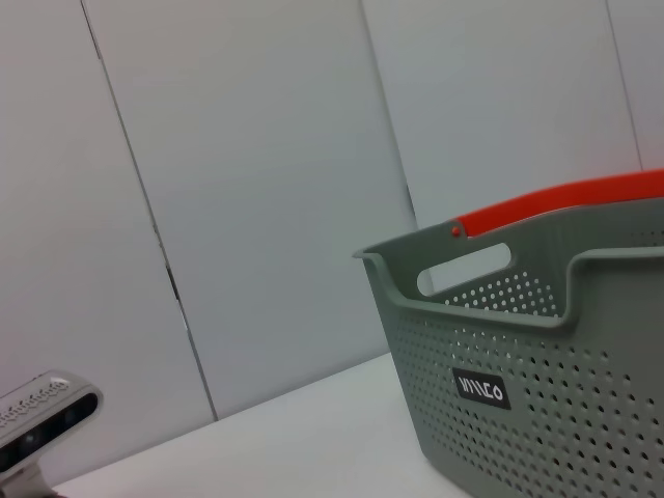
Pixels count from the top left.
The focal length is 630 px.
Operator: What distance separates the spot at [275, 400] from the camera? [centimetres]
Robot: About 86.1 centimetres
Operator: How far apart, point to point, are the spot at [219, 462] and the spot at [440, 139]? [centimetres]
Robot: About 49.3 centimetres
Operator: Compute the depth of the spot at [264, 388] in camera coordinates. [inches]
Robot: About 34.8 inches
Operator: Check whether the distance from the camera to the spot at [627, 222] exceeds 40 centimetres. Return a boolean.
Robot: True
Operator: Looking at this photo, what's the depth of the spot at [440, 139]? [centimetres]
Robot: About 84.9 centimetres
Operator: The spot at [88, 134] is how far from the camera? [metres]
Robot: About 0.811 metres
